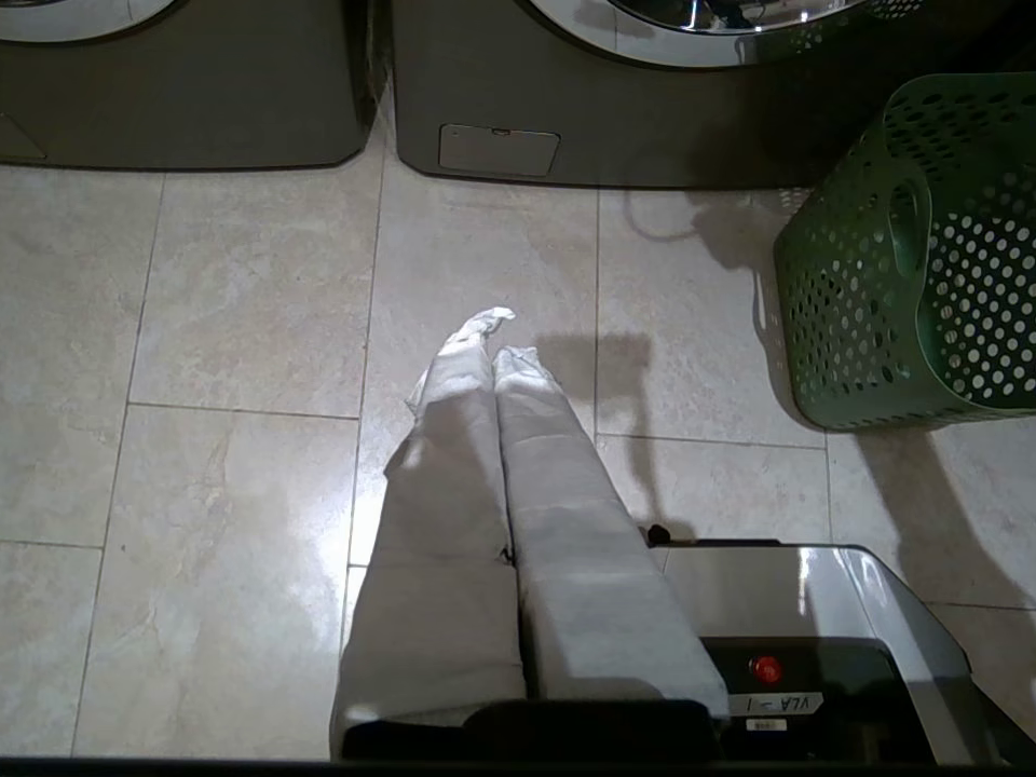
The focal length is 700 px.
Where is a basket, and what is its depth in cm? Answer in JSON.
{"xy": [955, 248], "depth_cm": 100.2}
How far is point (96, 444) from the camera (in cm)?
102.1
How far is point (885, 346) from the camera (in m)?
0.788
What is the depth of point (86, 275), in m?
1.078
